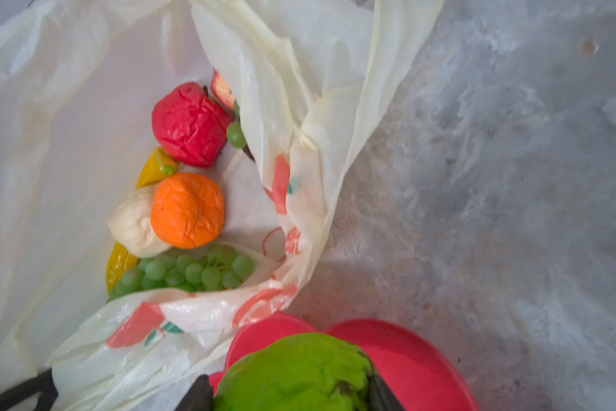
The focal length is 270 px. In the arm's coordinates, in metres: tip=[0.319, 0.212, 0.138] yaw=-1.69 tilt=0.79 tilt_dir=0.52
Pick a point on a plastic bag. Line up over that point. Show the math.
Plastic bag: pixel (33, 160)
Spot straight below the gripper: (380, 327)
Gap right in the image ≈ -0.176 m
Gap up in the image ≈ 0.103 m
Image right, in the arm's axes = (cos(yaw), sin(yaw)) = (cos(-1.69), sin(-1.69)) = (-0.119, -0.993)
Image up, in the arm's axes = (-sin(yaw), cos(yaw)) = (0.993, -0.119)
Move = gap right × image right + gap up × image up = -0.176 × (-0.119, -0.993) + 0.103 × (0.993, -0.119) = (0.123, 0.163) m
New position = tip + move = (0.319, 0.212) + (0.123, 0.163) = (0.442, 0.375) m
Length of the move = √(0.123² + 0.163²) = 0.204 m
Lined up to begin with (within 0.02 m)? 0.204 ≥ 0.02, so no
